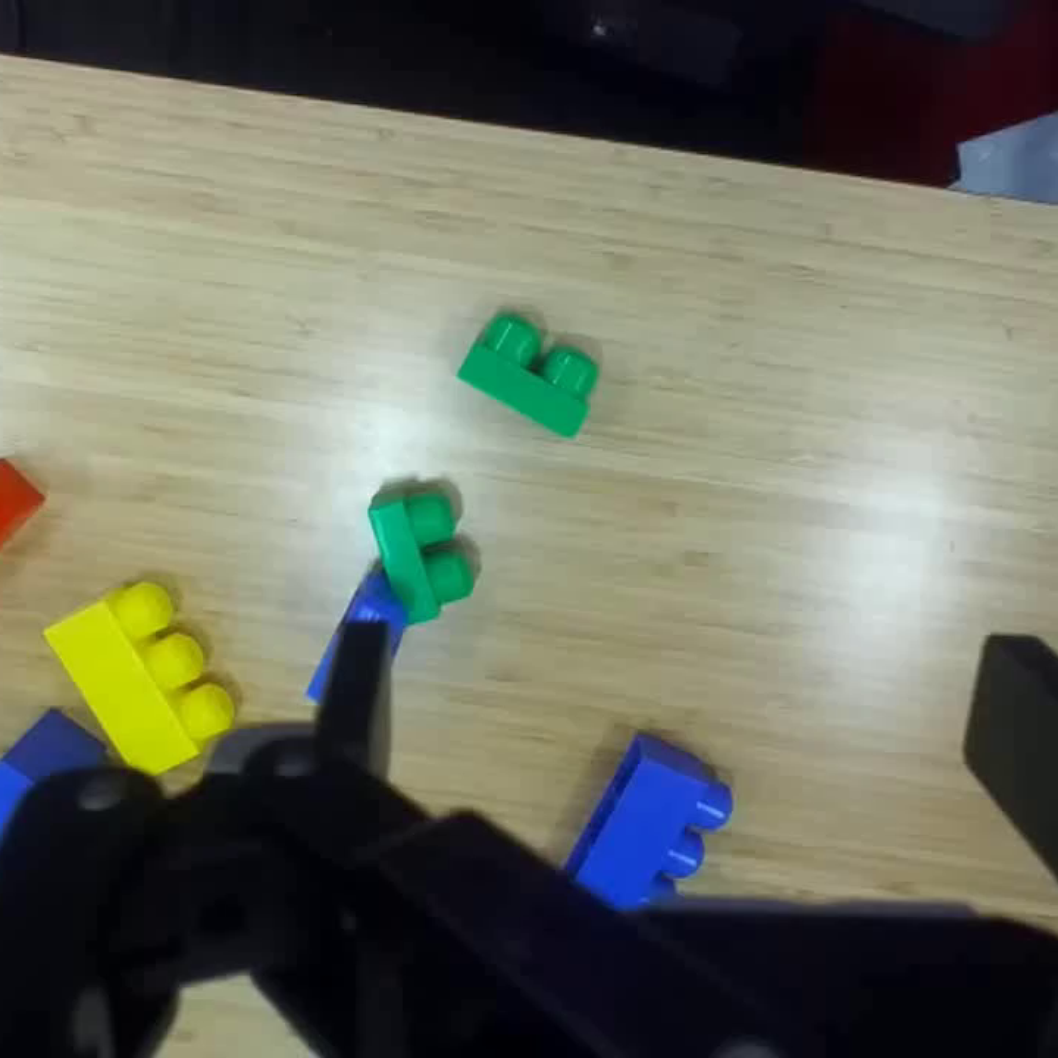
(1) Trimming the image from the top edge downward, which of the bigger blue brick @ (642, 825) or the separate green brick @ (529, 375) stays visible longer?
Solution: the bigger blue brick
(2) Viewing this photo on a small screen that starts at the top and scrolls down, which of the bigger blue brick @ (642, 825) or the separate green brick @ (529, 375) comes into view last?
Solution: the bigger blue brick
